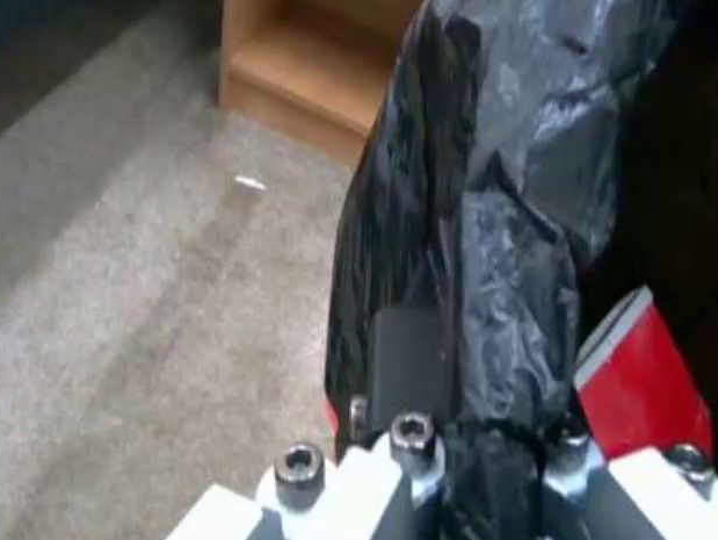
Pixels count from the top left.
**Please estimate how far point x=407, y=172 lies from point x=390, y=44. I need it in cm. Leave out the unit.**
102.6

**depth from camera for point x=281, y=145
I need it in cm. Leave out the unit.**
95.4

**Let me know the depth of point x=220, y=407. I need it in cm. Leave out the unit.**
64.1

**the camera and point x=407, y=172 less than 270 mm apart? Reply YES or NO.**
YES

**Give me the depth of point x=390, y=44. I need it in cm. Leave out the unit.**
111.4

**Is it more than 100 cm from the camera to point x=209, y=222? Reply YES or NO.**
NO

